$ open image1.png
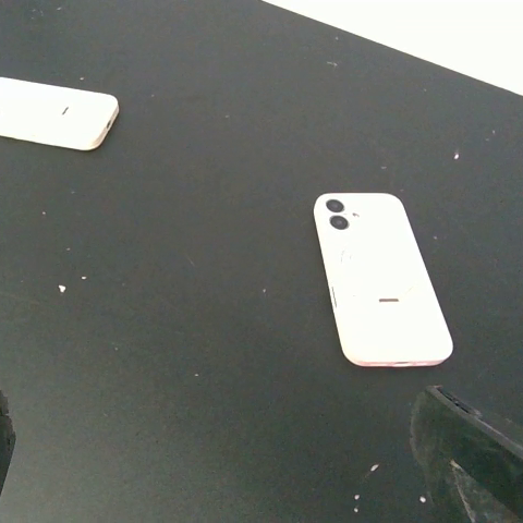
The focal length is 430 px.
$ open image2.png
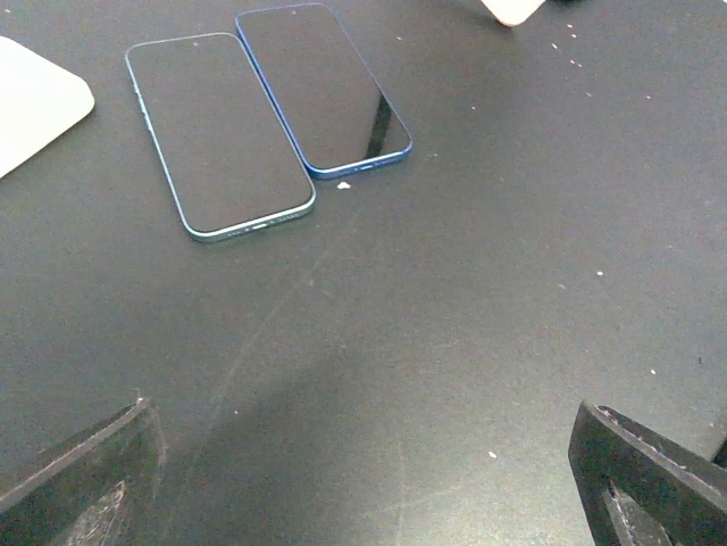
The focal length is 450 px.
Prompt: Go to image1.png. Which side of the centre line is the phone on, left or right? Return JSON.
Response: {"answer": "right"}

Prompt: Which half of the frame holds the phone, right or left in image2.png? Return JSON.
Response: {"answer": "left"}

